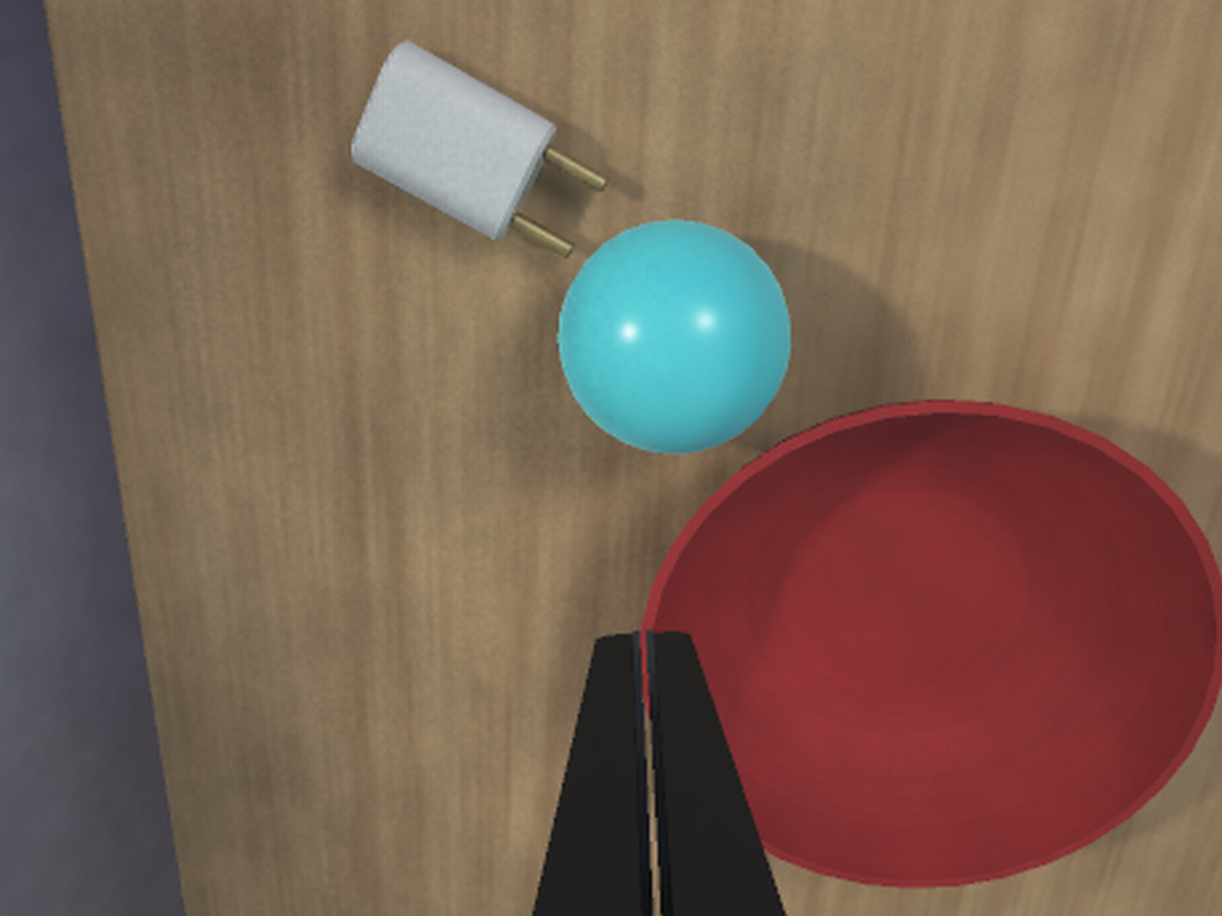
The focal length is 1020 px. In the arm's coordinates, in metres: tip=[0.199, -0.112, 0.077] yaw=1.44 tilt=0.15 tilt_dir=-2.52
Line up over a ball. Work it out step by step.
Ball: at (674, 336)
Going straight down, the gripper lands at: (680, 378)
Offset right in the image ≈ -0.001 m
Offset up in the image ≈ 0.009 m
Image right, in the arm's axes = (cos(yaw), sin(yaw)) = (cos(1.44), sin(1.44)) = (0.130, 0.991)
Image up, in the arm's axes = (-sin(yaw), cos(yaw)) = (-0.991, 0.130)
Move = offset right * image right + offset up * image up = -0.001 * (0.130, 0.991) + 0.009 * (-0.991, 0.130) = (-0.009, 0.000) m
New position = tip + move = (0.199, -0.112) + (-0.009, 0.000) = (0.190, -0.112) m
Length of the move = sqrt((-0.009)^2 + 0.000^2) = 0.009 m
Lined up to begin with (within 0.02 m)? 0.009 < 0.02, so yes
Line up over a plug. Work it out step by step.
Plug: at (461, 145)
Going straight down, the gripper lands at: (680, 378)
Offset right in the image ≈ -0.054 m
Offset up in the image ≈ 0.046 m
Image right, in the arm's axes = (cos(yaw), sin(yaw)) = (cos(1.44), sin(1.44)) = (0.130, 0.991)
Image up, in the arm's axes = (-sin(yaw), cos(yaw)) = (-0.991, 0.130)
Move = offset right * image right + offset up * image up = -0.054 * (0.130, 0.991) + 0.046 * (-0.991, 0.130) = (-0.053, -0.048) m
New position = tip + move = (0.199, -0.112) + (-0.053, -0.048) = (0.146, -0.160) m
Length of the move = sqrt((-0.053)^2 + (-0.048)^2) = 0.072 m
Lined up to begin with (within 0.02 m)? 0.072 >= 0.02, so no
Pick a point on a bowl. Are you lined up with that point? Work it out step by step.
Bowl: at (946, 640)
Going straight down, the gripper lands at: (680, 378)
Offset right in the image ≈ 0.074 m
Offset up in the image ≈ -0.102 m
Image right, in the arm's axes = (cos(yaw), sin(yaw)) = (cos(1.44), sin(1.44)) = (0.130, 0.991)
Image up, in the arm's axes = (-sin(yaw), cos(yaw)) = (-0.991, 0.130)
Move = offset right * image right + offset up * image up = 0.074 * (0.130, 0.991) + (-0.102) * (-0.991, 0.130) = (0.111, 0.060) m
New position = tip + move = (0.199, -0.112) + (0.111, 0.060) = (0.310, -0.052) m
Length of the move = sqrt(0.111^2 + 0.060^2) = 0.126 m
Lined up (within 0.02 m)? 0.126 >= 0.02, so no
